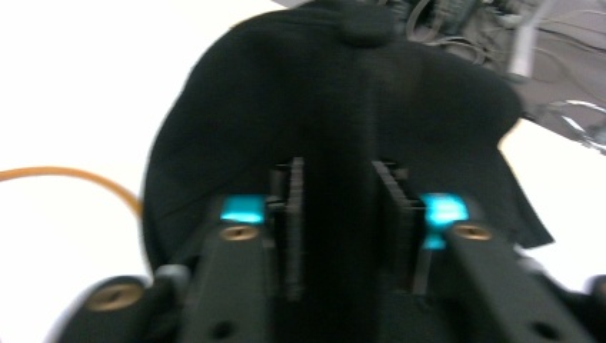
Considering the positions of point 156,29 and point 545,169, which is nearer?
point 545,169

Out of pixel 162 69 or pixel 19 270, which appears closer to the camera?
pixel 19 270

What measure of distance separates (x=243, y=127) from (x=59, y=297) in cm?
12.0

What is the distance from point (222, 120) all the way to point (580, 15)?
87.39 inches

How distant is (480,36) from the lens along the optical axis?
1.407 metres

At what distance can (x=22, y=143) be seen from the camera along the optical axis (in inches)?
7.45

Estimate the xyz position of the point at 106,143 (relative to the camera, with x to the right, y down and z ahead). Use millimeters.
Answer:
(-123, -17, 193)

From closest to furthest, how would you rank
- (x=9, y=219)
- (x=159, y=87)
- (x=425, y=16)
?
1. (x=9, y=219)
2. (x=159, y=87)
3. (x=425, y=16)

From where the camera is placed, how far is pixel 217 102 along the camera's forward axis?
11.9 centimetres

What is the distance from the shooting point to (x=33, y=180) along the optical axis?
175mm

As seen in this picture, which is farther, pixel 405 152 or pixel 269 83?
pixel 405 152

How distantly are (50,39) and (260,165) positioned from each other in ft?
0.805

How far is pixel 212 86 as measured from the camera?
0.389ft

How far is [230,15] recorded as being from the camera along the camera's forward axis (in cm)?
27.7

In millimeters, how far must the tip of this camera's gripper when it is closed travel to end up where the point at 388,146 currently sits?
42

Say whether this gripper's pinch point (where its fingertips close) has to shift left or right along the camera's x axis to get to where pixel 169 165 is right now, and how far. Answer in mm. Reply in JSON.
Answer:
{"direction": "left", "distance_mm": 62}

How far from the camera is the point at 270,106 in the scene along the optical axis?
11.8 centimetres

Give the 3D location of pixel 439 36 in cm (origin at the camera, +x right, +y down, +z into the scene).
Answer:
(60.8, -60.1, 137.9)

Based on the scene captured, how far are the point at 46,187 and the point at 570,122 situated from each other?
1.443 metres

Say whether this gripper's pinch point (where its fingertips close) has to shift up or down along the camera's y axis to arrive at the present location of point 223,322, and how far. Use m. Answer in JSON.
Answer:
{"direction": "down", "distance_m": 0.017}

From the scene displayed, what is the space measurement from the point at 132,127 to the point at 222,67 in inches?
4.51

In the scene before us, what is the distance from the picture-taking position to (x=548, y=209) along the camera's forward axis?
18.5cm

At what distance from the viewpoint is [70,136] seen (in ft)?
0.636

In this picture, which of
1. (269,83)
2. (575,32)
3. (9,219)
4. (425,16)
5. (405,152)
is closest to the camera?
(269,83)

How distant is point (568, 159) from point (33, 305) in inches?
13.37

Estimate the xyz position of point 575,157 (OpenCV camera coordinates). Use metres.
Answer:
(0.204, -0.010, 0.232)

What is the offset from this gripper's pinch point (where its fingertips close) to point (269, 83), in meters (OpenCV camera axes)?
(-0.021, -0.039, 0.004)
